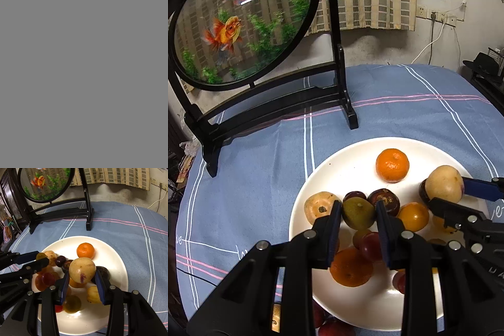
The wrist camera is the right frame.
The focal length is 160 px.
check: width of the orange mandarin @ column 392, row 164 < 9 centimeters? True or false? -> True
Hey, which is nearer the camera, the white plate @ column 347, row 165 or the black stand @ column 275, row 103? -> white plate
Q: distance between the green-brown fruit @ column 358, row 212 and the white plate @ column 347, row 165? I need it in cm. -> 11.6
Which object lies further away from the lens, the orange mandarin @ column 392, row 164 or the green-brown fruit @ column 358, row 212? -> orange mandarin
